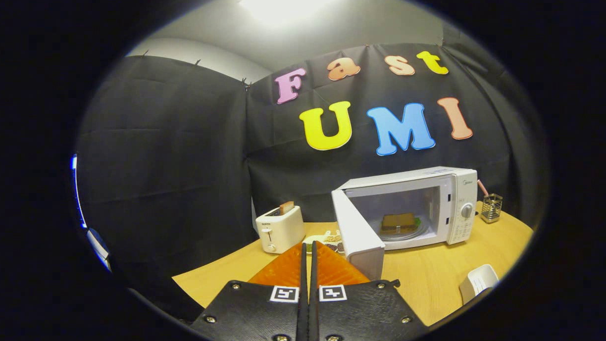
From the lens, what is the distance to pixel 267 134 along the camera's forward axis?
3.563ft

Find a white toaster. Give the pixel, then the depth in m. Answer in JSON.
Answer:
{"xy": [279, 229], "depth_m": 0.514}

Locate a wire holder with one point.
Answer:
(491, 208)

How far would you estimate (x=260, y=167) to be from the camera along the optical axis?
43.05 inches

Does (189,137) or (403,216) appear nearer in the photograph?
(403,216)

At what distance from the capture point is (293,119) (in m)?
1.00

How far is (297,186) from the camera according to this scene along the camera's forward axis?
98.3 centimetres

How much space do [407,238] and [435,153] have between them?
1.806 feet

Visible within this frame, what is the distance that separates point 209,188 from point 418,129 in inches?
47.52

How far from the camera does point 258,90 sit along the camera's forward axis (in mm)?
1155

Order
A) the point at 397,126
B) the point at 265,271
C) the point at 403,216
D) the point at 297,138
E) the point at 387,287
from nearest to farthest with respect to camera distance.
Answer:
the point at 387,287
the point at 265,271
the point at 403,216
the point at 397,126
the point at 297,138

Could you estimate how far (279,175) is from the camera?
3.408 feet

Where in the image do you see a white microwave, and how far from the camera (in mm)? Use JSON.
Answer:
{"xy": [434, 180], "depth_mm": 305}

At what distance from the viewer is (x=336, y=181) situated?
874mm

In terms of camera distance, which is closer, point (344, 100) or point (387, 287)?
point (387, 287)

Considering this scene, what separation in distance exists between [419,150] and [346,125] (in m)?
0.42

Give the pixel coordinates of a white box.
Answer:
[479, 281]

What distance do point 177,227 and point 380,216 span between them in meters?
0.99

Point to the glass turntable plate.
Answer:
(410,234)

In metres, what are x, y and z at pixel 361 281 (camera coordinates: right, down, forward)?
(0.035, 0.077, 0.071)

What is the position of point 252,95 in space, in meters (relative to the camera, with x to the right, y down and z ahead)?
(-0.422, -0.716, 1.173)

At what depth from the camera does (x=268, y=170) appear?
1.08m
